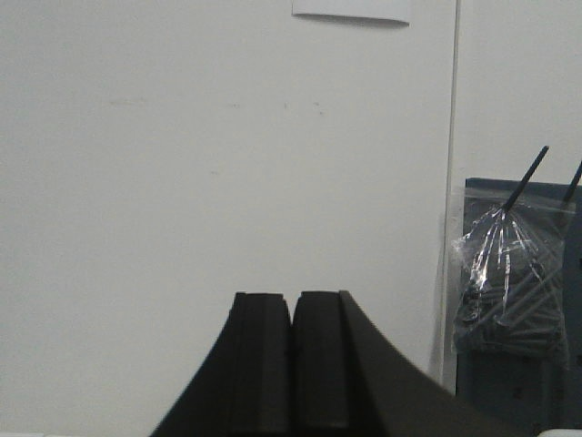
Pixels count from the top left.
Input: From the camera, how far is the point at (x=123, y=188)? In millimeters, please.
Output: 753
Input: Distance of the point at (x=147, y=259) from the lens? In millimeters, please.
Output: 750
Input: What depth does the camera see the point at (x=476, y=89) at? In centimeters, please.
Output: 80.5
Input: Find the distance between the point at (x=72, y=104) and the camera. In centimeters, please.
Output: 75.3
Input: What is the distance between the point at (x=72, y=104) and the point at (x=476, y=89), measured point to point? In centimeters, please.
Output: 70.0
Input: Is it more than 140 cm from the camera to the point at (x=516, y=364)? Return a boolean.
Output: false
